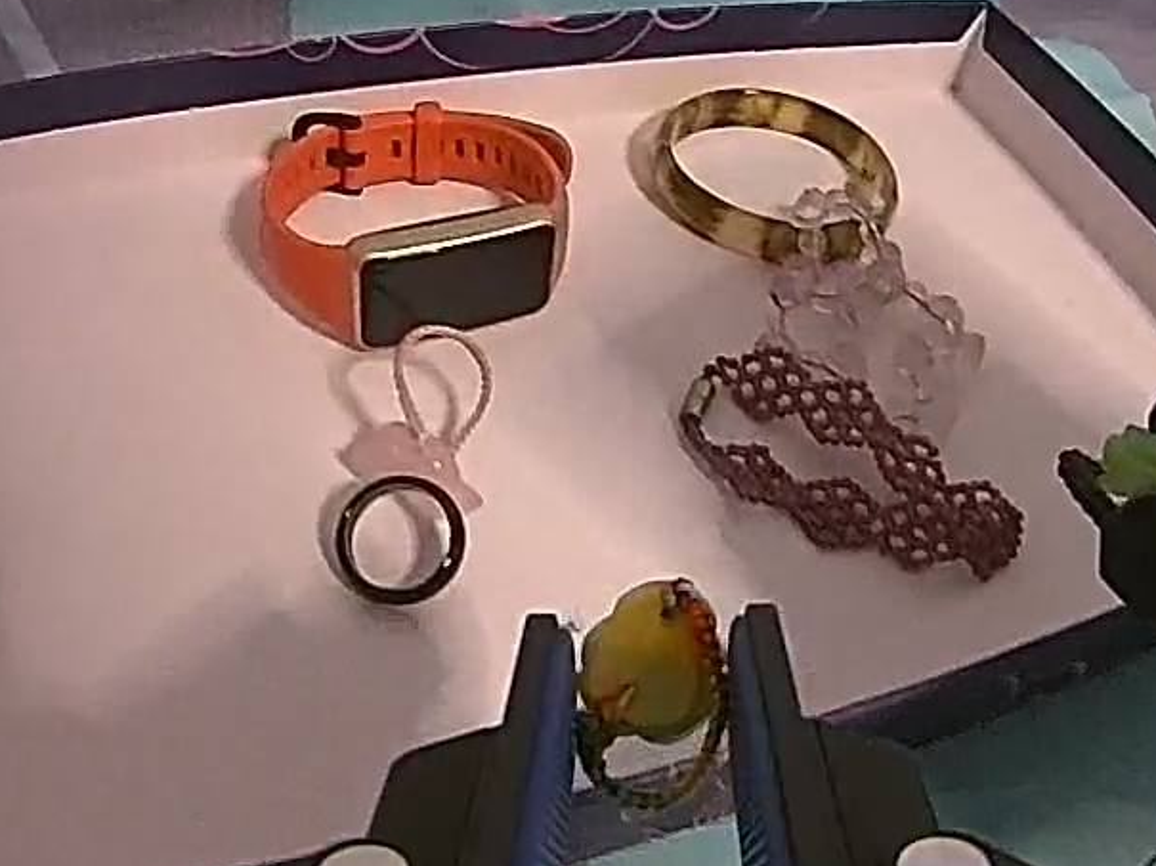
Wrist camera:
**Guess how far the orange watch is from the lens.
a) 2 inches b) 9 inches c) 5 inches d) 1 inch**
b)

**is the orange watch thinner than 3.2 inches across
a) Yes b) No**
a)

